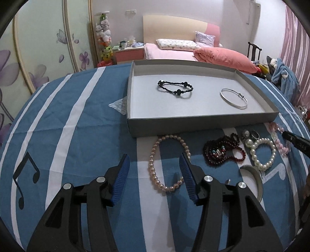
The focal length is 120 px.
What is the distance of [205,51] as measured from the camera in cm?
104.6

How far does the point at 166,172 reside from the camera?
12.4 cm

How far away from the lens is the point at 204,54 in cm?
108.7

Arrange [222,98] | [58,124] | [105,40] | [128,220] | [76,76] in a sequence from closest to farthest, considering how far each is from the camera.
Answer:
[128,220]
[58,124]
[222,98]
[76,76]
[105,40]

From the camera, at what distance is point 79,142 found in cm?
14.5

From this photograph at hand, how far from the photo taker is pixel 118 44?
1.620 metres

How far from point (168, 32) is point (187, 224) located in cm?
225.6

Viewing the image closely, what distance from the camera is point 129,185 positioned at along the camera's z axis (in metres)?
0.113

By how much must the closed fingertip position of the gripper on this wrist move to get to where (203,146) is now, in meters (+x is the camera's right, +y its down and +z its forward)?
(0.064, -0.008, 0.012)

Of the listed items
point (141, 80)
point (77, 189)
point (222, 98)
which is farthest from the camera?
point (141, 80)

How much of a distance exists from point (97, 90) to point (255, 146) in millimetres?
320

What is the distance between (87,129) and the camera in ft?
0.528

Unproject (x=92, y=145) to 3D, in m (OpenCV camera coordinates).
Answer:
(-0.084, 0.025, 0.143)

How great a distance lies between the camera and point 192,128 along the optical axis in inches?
5.90

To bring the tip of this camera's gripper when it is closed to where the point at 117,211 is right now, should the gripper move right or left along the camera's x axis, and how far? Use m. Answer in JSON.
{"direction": "left", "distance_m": 0.036}

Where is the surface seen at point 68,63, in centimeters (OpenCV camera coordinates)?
(-96.1, -69.3, 93.3)

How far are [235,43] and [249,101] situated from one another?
2818mm

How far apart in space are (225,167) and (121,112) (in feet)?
0.560

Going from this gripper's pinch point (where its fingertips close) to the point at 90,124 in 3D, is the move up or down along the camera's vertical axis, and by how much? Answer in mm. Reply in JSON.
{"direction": "up", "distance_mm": 36}

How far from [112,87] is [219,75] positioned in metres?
0.295

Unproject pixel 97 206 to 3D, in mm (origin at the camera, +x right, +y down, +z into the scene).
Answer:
(-32, 44, 50)

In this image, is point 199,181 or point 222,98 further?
point 222,98

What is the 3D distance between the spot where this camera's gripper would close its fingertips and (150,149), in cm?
1.4

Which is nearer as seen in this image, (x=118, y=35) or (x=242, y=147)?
(x=242, y=147)

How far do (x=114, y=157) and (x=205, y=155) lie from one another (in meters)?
0.111

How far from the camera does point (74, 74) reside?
0.310 meters

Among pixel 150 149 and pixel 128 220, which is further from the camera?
pixel 150 149
